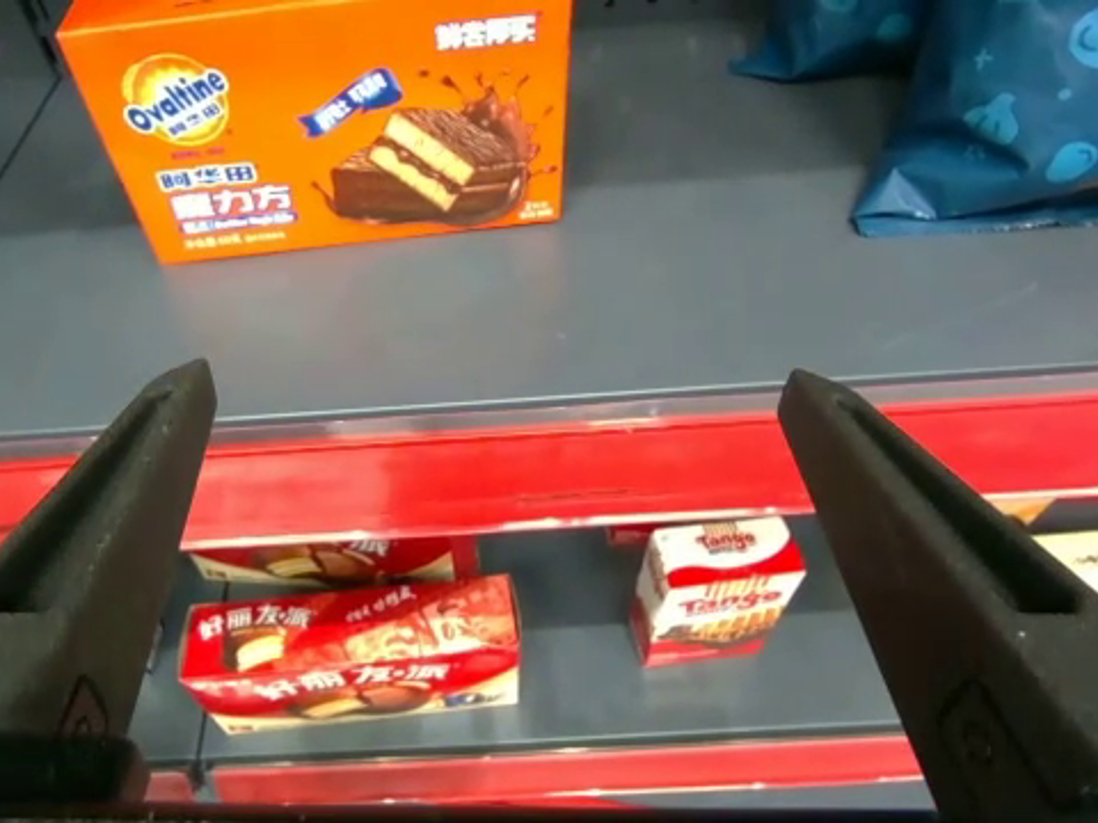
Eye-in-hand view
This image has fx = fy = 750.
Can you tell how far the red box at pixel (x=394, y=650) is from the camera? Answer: 52.5 cm
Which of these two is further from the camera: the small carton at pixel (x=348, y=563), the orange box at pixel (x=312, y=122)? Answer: The small carton
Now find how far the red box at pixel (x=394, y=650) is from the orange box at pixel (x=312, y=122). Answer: 37.0 cm
